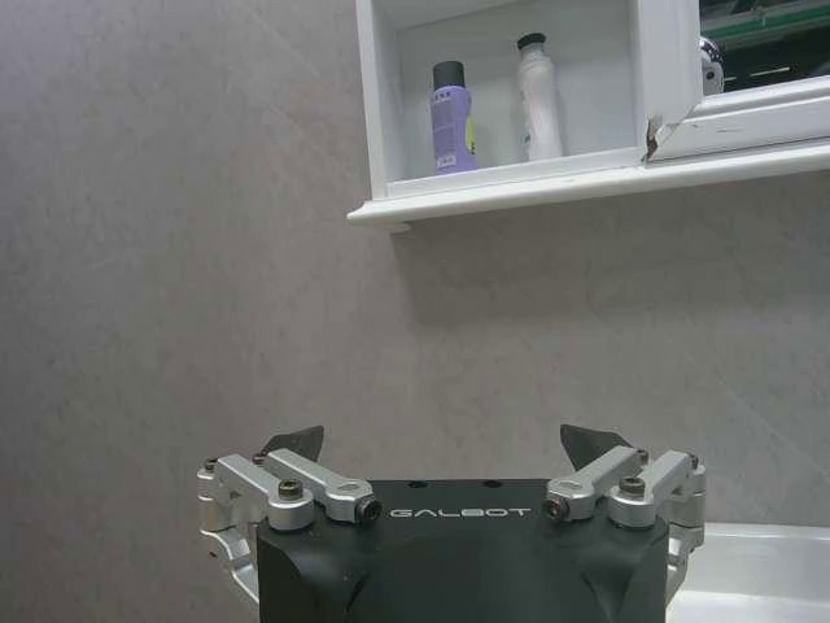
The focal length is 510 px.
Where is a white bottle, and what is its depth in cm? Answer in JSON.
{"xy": [542, 142], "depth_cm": 53.4}
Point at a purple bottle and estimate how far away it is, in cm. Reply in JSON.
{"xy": [454, 136], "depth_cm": 52.1}
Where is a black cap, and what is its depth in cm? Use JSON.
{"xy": [448, 74], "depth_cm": 52.2}
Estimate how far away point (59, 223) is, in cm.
79.0
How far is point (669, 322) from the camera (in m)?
0.56
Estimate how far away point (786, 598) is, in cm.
51.4
